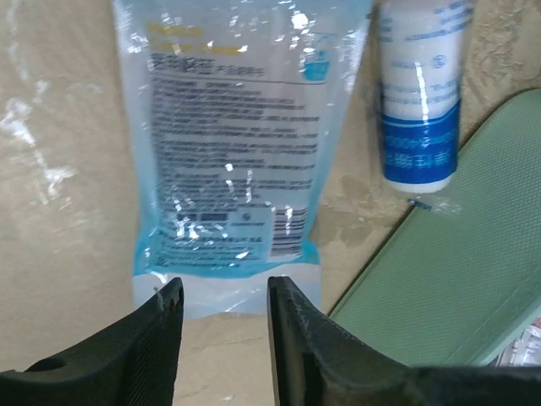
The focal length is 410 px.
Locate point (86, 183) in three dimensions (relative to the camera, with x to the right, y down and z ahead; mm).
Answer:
(-78, -8, 170)

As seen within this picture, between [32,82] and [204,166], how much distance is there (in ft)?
0.23

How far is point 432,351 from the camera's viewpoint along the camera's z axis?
0.19 meters

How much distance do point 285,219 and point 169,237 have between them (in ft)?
0.17

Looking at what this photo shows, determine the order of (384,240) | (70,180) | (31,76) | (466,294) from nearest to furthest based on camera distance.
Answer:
(31,76) < (70,180) < (466,294) < (384,240)

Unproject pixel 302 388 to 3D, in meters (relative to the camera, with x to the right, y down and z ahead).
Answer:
(0.007, 0.041, 0.089)

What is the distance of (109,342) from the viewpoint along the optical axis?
0.09 metres

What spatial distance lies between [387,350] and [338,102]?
13.1cm

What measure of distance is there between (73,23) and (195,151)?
0.199ft

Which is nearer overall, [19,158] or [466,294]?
[19,158]

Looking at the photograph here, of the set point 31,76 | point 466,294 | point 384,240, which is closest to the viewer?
point 31,76

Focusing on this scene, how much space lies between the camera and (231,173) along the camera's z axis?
6.66 inches

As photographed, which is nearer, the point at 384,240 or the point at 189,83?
the point at 189,83

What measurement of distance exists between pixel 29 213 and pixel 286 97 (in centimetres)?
11.8

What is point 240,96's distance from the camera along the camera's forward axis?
153mm

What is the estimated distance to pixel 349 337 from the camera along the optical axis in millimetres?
94

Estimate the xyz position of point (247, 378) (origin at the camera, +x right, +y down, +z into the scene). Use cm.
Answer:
(-1.6, 11.9, 27.2)

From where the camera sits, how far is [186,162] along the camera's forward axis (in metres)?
0.16

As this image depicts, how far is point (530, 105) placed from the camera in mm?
201

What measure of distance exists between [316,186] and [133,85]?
3.39 inches

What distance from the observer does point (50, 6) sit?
0.444ft

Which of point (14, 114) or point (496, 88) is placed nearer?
point (14, 114)

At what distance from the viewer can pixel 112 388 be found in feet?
0.22
